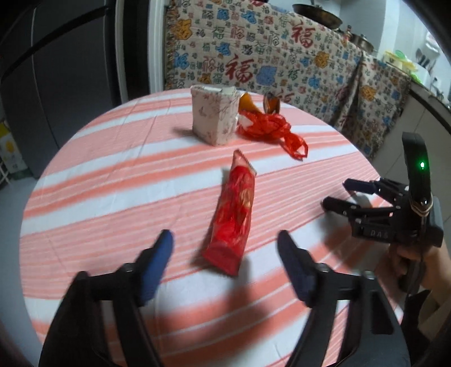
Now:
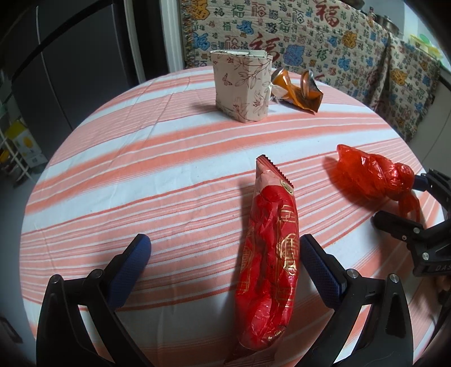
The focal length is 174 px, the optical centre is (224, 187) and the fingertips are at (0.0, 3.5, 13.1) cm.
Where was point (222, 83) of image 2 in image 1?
[198, 114]
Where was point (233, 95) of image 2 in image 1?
[206, 124]
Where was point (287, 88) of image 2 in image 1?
[251, 118]
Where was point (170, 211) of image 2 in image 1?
[160, 214]
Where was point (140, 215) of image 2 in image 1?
[137, 218]
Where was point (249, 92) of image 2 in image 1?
[219, 123]
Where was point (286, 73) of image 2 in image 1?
[252, 102]
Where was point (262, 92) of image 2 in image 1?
[230, 122]
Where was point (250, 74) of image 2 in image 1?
[221, 109]
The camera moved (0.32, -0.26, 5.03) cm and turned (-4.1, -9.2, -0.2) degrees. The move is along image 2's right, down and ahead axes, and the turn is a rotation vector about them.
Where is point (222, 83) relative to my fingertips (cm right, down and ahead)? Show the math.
In image 1: (198, 114)
Lens distortion: too large to triangulate
Estimated depth ~ 16.8 cm
Right of the camera ~ -0.2 cm
Down from the camera ~ -11.5 cm
Offset = (right, down, depth) - fingertips = (-0.2, -11.5, 16.8) - (0.0, 3.5, 13.1) = (-0.2, -15.0, 3.7) cm
Would closing now pinch that exact spot? no
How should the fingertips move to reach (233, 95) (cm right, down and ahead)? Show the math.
In image 1: (206, 124)
Lens distortion: too large to triangulate
Estimated depth ~ 17.0 cm
Right of the camera ~ 1.0 cm
Down from the camera ~ -10.0 cm
Offset = (right, down, depth) - fingertips = (1.0, -10.0, 17.0) - (0.0, 3.5, 13.1) = (1.0, -13.5, 3.9) cm
Would closing now pinch that exact spot? no
